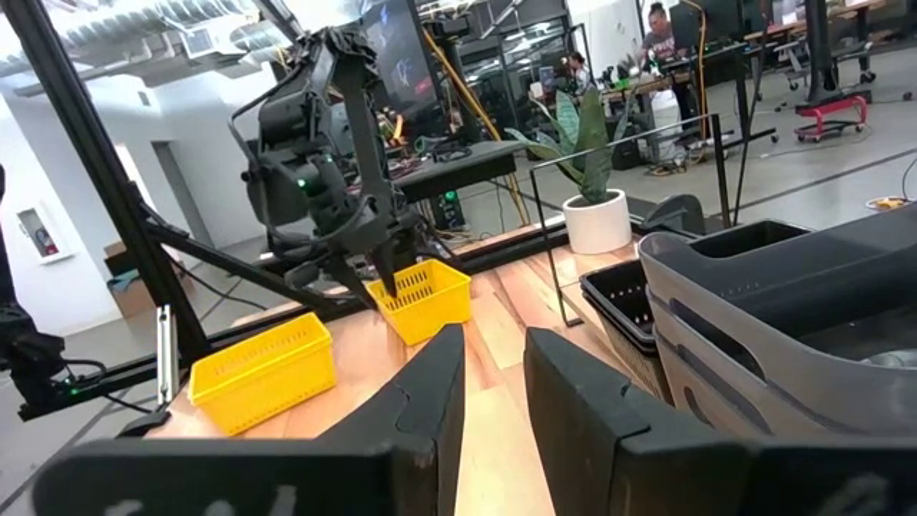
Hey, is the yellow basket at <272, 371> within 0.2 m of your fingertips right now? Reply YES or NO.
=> NO.
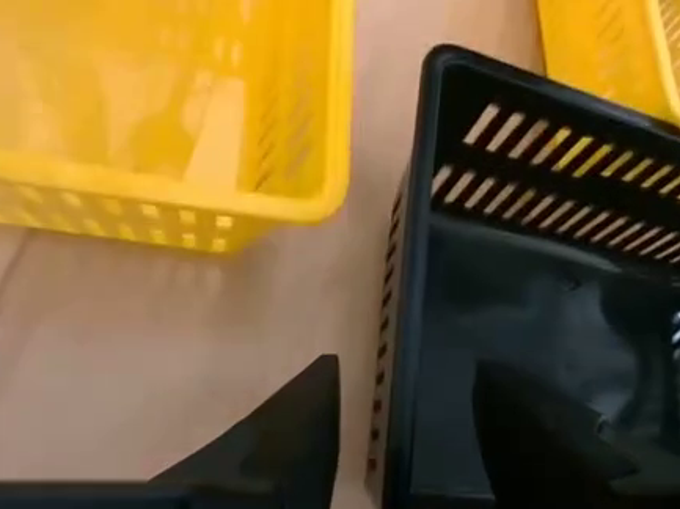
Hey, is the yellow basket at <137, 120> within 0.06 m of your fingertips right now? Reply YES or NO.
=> NO.
